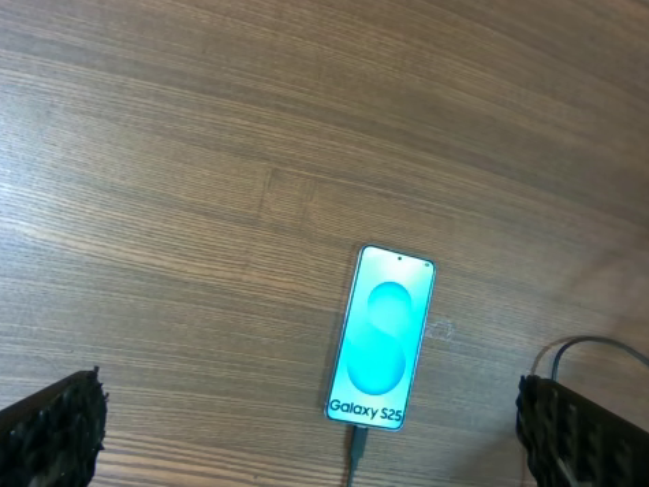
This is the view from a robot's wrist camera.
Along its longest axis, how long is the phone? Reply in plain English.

I make the phone about 14.5 cm.

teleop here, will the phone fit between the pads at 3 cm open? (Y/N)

N

